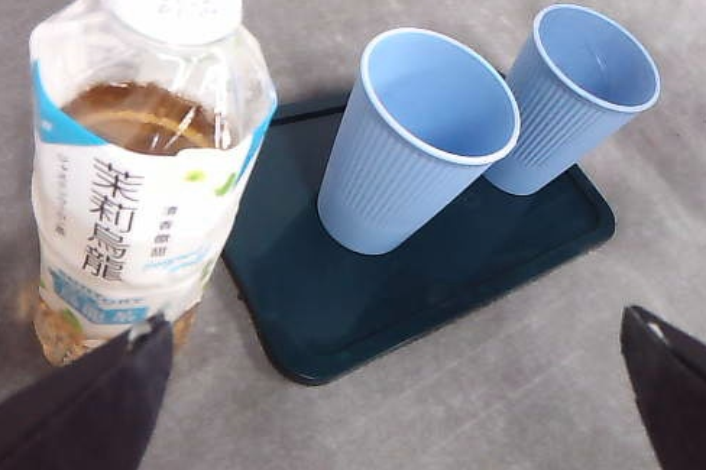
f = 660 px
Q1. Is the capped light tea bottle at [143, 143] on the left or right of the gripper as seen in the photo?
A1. Left.

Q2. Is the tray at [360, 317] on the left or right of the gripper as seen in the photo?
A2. Left.

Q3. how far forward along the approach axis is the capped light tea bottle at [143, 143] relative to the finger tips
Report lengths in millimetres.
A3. 49mm.

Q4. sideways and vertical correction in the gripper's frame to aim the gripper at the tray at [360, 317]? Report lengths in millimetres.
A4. Left 21mm, down 122mm.

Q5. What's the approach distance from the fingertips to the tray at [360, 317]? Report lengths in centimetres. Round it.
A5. 19cm.

